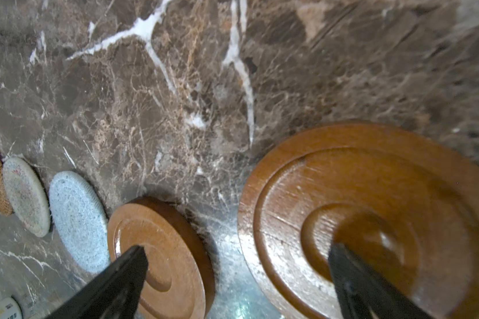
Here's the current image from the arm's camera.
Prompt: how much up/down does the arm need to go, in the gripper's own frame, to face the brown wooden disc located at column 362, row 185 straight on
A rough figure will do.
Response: 37 millimeters up.

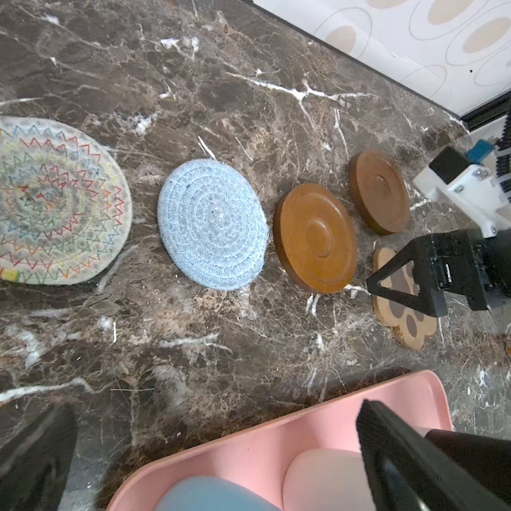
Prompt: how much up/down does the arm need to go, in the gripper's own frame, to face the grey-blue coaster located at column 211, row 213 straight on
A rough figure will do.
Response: 9 millimeters up.

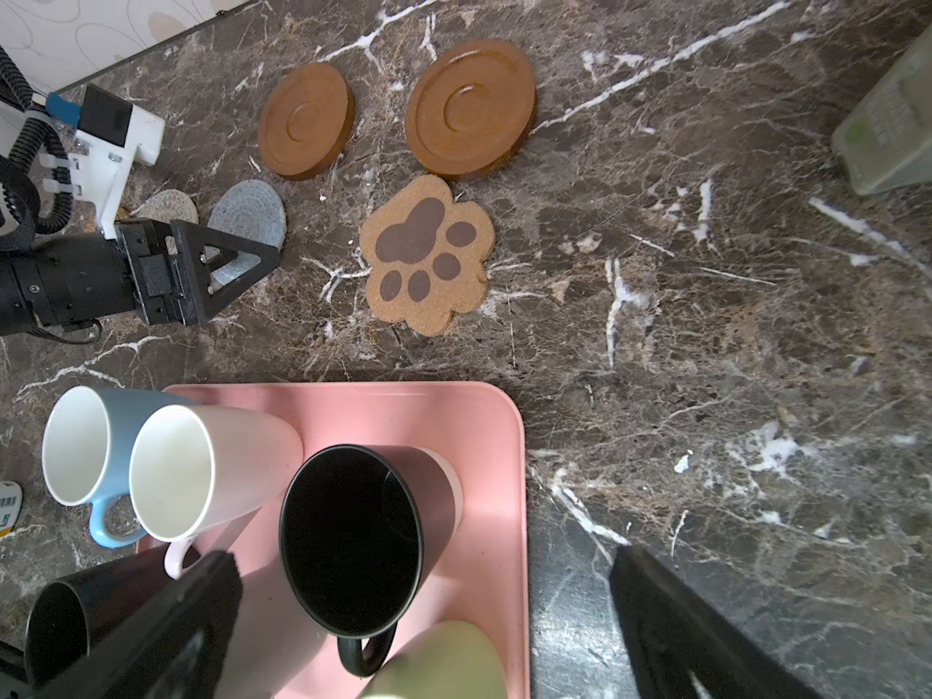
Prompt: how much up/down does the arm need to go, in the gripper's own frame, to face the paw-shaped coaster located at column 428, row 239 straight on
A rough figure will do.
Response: 17 millimeters up.

